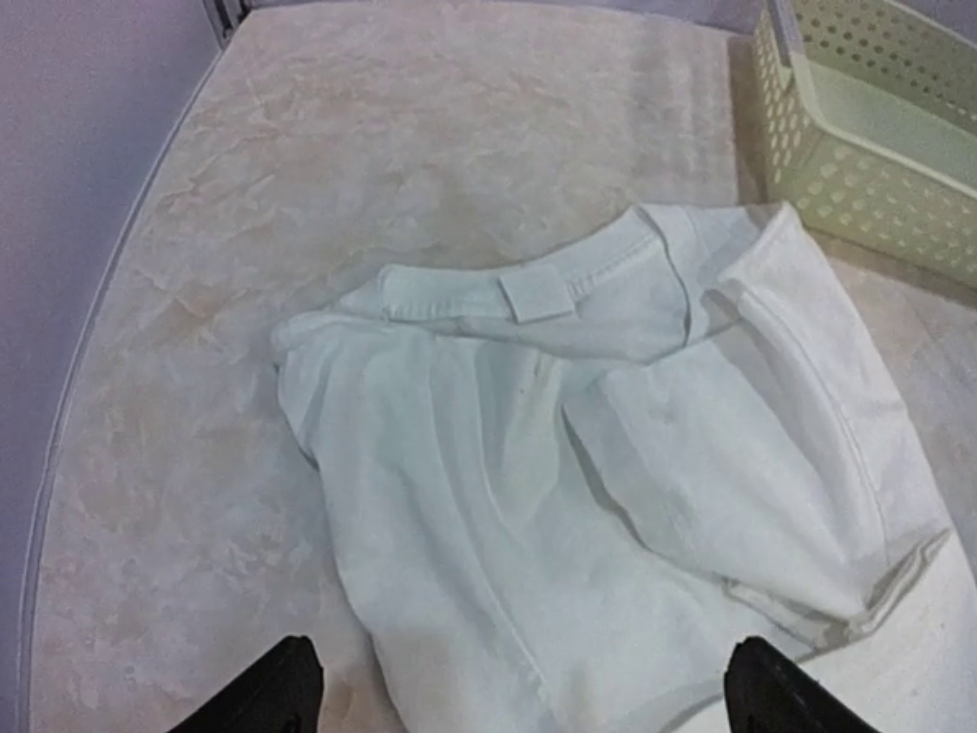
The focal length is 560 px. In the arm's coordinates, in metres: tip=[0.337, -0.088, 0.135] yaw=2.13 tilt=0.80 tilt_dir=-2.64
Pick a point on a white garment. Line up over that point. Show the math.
White garment: pixel (618, 456)
Going straight down, the gripper lands at: (504, 628)
Offset right in the image ≈ 0.047 m
Offset up in the image ≈ 0.071 m
Image right, in the arm's axes = (cos(yaw), sin(yaw)) = (cos(2.13), sin(2.13)) = (-0.531, 0.848)
Image up, in the arm's axes = (-sin(yaw), cos(yaw)) = (-0.848, -0.531)
Move = offset right × image right + offset up × image up = 0.047 × (-0.531, 0.848) + 0.071 × (-0.848, -0.531) = (-0.085, 0.002) m
Target = tip + move = (0.337, -0.088) + (-0.085, 0.002) = (0.252, -0.086) m
Length of the move = √((-0.085)² + 0.002²) = 0.085 m
Lined up to begin with (within 0.02 m)? 0.085 ≥ 0.02, so no
